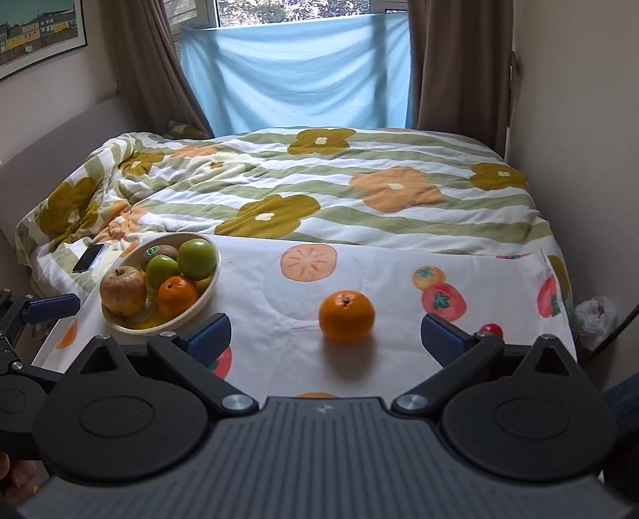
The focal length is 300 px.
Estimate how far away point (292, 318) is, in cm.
34.5
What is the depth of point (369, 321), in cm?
29.6
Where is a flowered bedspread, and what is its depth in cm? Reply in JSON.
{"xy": [389, 188], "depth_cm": 88.3}
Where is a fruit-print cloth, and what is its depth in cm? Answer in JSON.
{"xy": [271, 289], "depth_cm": 38.2}
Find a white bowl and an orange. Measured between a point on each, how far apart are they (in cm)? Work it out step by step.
White bowl: pixel (134, 254), depth ≈ 41.3 cm
Orange: pixel (347, 314), depth ≈ 29.3 cm
Difference in the image plane ≈ 33.3 cm
Depth difference = 41.3 − 29.3 = 12.0 cm
Straight-line distance = √(difference in the image plane² + depth difference²) = √(33.3² + 12.0²) = 35.4 cm
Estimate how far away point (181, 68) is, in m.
1.33
